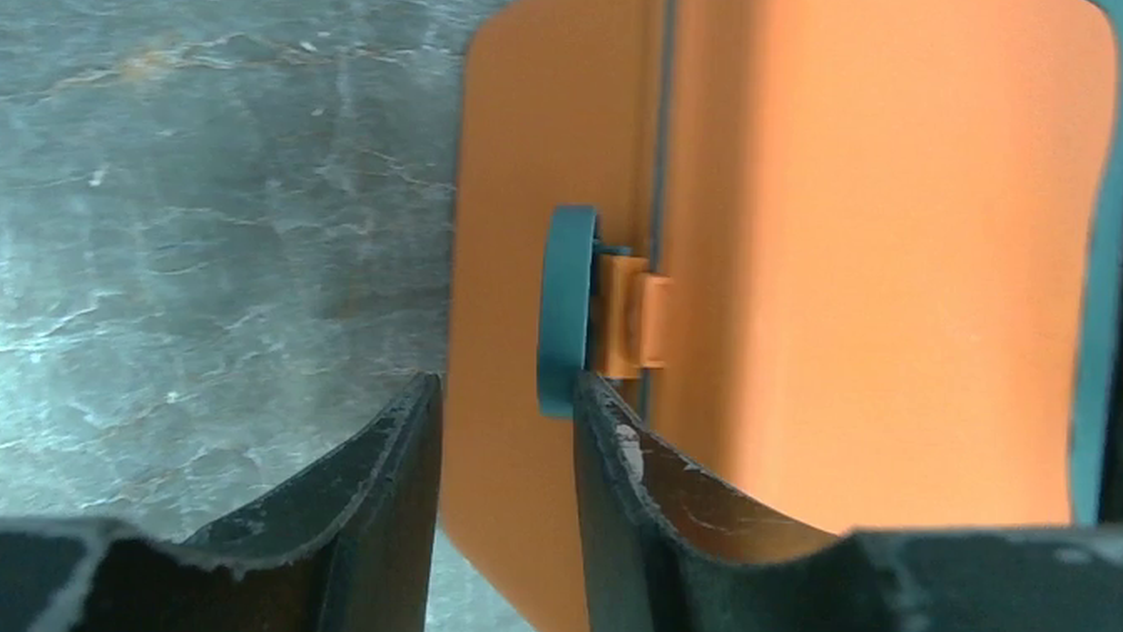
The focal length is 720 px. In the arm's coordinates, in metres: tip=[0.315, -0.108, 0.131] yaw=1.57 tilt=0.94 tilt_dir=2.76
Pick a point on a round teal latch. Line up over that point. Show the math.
Round teal latch: at (574, 238)
Where the gripper would land: (350, 339)
Gap right in the image ≈ 0.017 m
Gap up in the image ≈ 0.031 m
Image right, in the arm's axes = (cos(yaw), sin(yaw)) = (cos(1.57), sin(1.57)) = (0.001, 1.000)
Image up, in the arm's axes = (-sin(yaw), cos(yaw)) = (-1.000, 0.001)
Move = gap right * image right + gap up * image up = 0.017 * (0.001, 1.000) + 0.031 * (-1.000, 0.001) = (-0.031, 0.017) m
Goal = tip + move = (0.315, -0.108) + (-0.031, 0.017) = (0.284, -0.091) m
Distance to move = sqrt((-0.031)^2 + 0.017^2) = 0.035 m
Lined up to begin with (within 0.02 m)? 0.035 >= 0.02, so no
